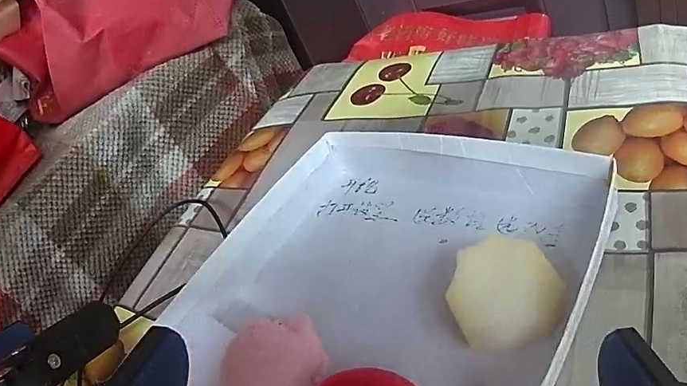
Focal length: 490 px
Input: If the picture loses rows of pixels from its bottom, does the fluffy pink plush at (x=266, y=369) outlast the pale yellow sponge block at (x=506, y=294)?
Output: no
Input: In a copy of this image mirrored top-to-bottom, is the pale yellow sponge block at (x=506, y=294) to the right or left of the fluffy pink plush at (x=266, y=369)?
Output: right
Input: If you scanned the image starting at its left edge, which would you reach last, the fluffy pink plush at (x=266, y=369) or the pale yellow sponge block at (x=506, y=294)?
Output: the pale yellow sponge block
